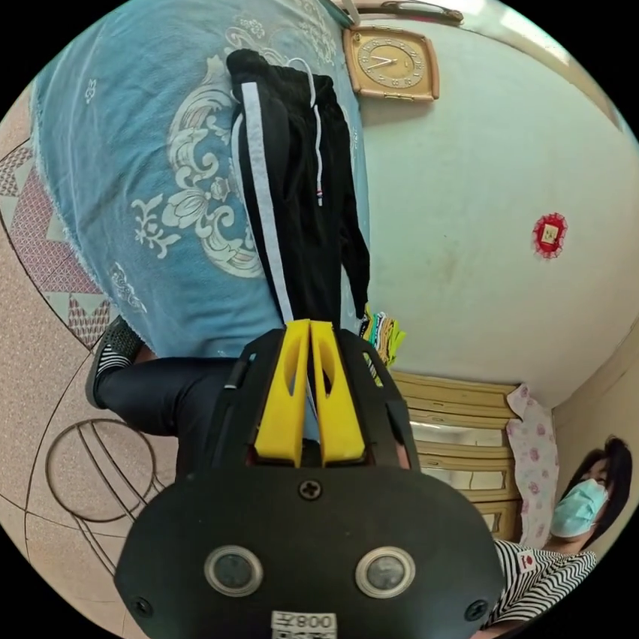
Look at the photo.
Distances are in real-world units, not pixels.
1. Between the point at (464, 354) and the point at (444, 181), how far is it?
The 3D distance between the point at (444, 181) and the point at (464, 354) comes to 71.3 inches.
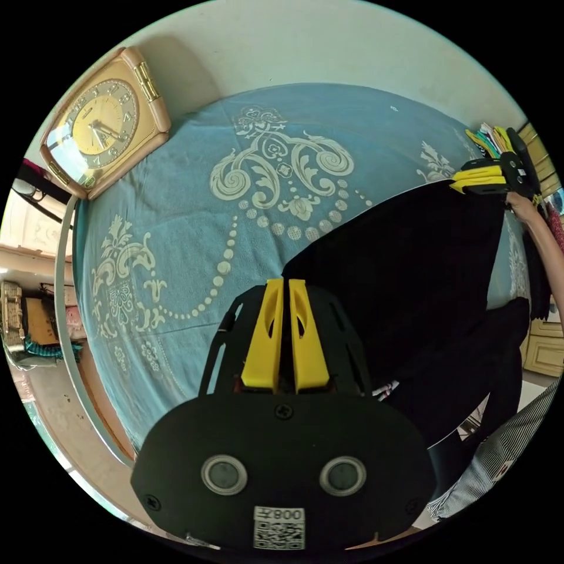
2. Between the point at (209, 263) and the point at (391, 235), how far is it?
The 3D distance between the point at (391, 235) and the point at (209, 263) comes to 14.5 inches.
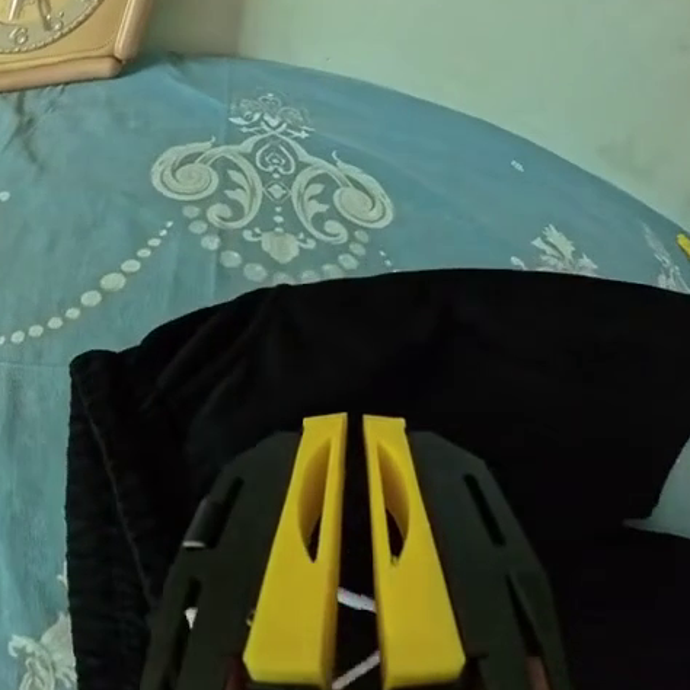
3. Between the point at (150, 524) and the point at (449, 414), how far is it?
The 3D distance between the point at (449, 414) and the point at (150, 524) comes to 11.3 inches.
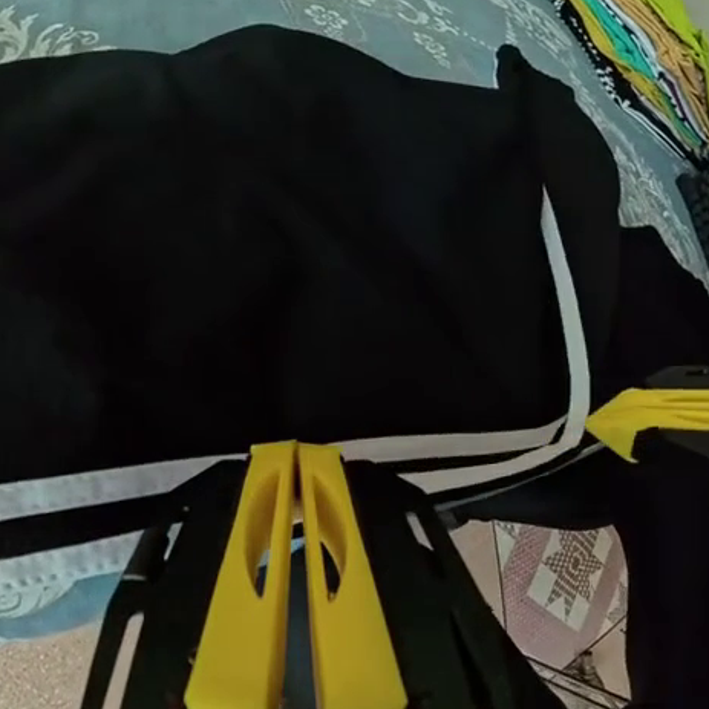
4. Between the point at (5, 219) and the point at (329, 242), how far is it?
The 3D distance between the point at (329, 242) and the point at (5, 219) comes to 9.1 inches.
